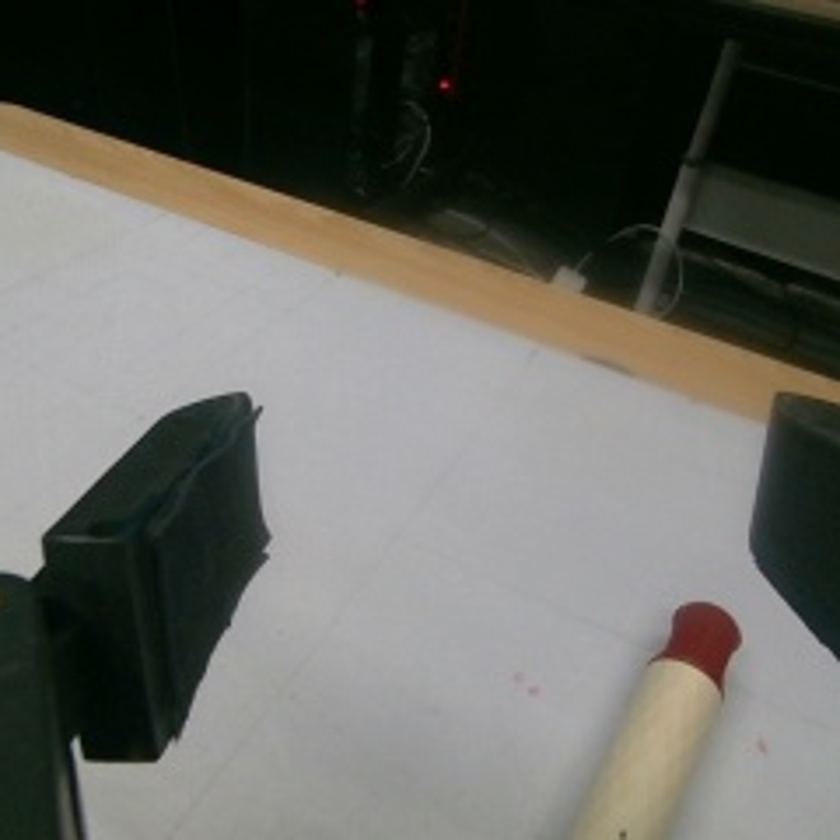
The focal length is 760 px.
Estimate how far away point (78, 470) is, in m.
0.285
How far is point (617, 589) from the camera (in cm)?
27.0
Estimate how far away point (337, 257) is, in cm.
46.7
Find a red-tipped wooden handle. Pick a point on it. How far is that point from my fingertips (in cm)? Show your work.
Where the fingertips would meet: at (506, 463), depth: about 11.2 cm
Red-tipped wooden handle: at (670, 698), depth: about 21.3 cm
Ahead = object depth - fingertip depth = 21.3 - 11.2 = 10.1 cm
Right of the fingertips: about 5.4 cm
Down from the fingertips: about 7.2 cm
Distance = sqrt(ahead^2 + right^2 + down^2) = sqrt(10.1^2 + 5.4^2 + 7.2^2) = 13.5 cm
